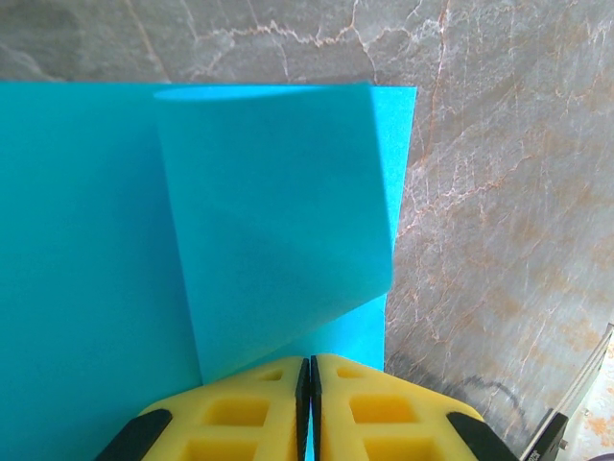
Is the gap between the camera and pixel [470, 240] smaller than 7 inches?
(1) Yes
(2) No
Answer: (1) Yes
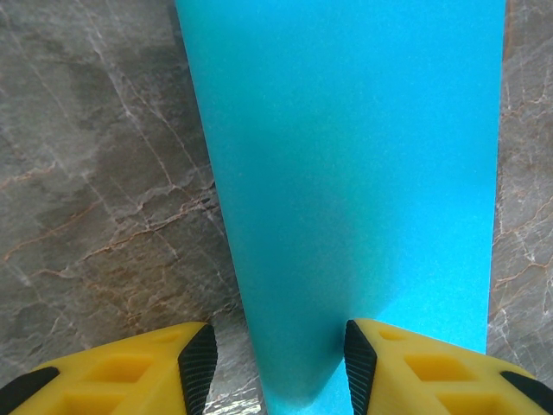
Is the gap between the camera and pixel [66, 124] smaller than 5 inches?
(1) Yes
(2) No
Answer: (1) Yes
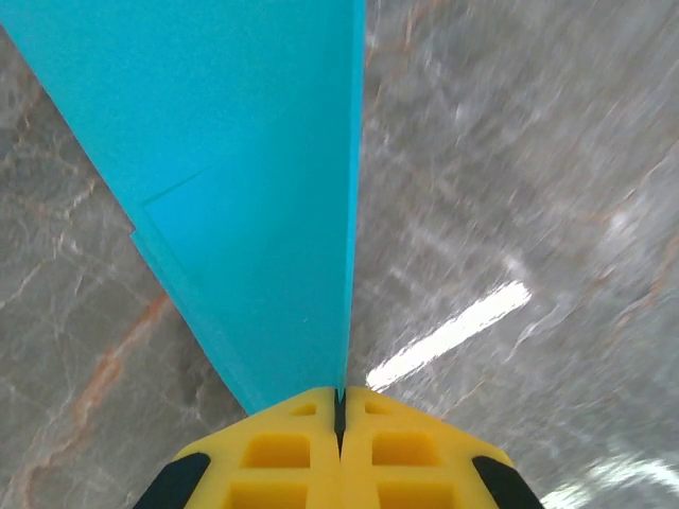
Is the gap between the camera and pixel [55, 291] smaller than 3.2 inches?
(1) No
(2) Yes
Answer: (1) No
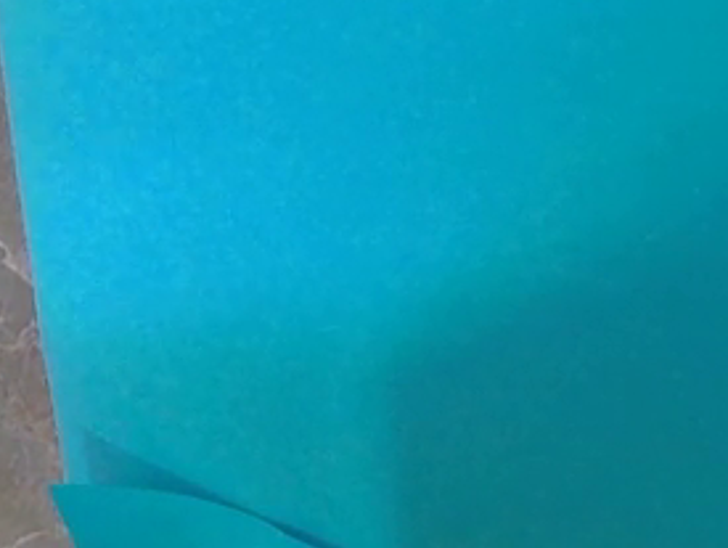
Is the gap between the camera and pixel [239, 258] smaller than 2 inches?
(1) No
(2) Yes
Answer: (1) No
